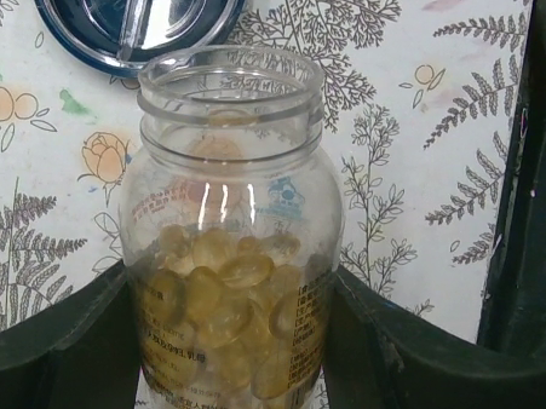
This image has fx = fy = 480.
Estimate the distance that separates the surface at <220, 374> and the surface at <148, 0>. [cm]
about 13.3 centimeters

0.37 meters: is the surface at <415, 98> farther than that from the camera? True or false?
false

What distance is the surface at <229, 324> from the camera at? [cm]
about 9.8 centimeters

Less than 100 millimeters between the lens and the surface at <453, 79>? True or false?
false

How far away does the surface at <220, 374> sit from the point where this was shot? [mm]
about 104 millimeters

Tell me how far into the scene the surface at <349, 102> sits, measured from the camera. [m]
about 0.184 meters

